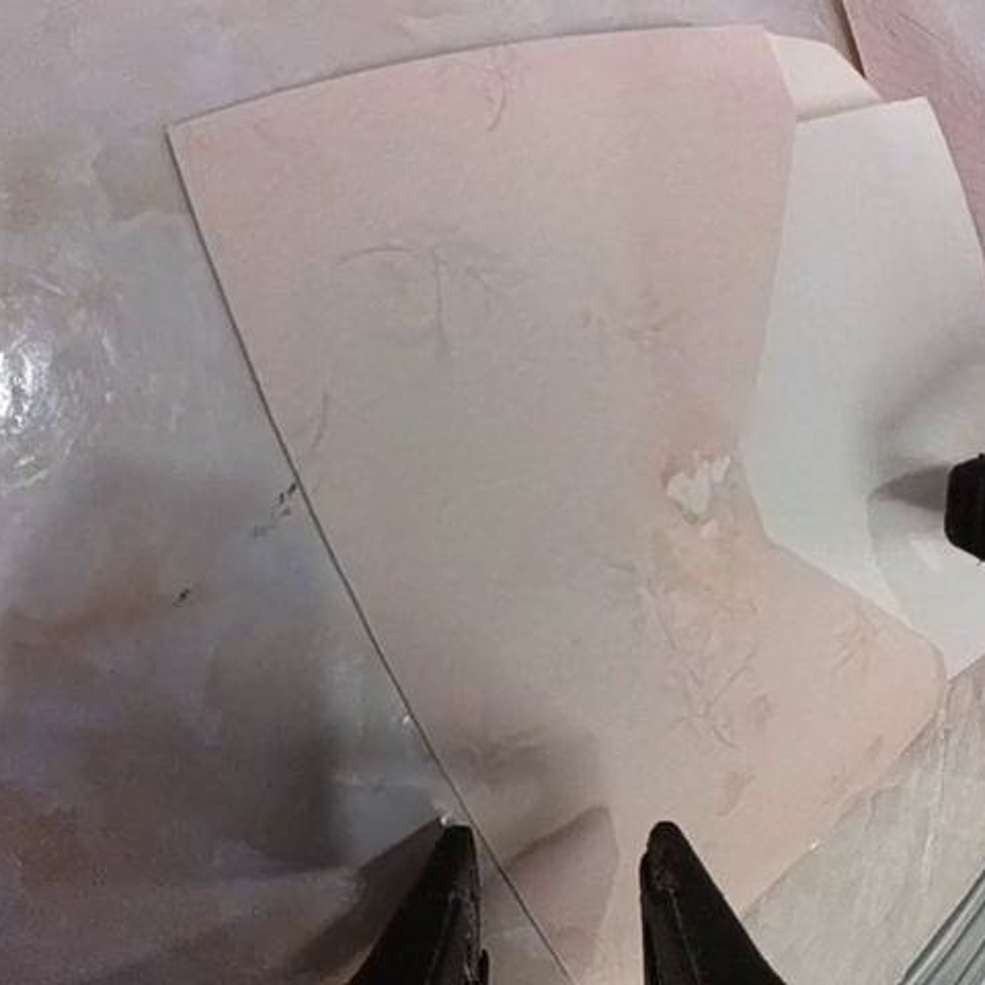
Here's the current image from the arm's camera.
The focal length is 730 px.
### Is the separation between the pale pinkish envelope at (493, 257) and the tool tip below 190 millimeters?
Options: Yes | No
Yes

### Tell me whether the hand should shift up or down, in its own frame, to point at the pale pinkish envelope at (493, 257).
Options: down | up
up

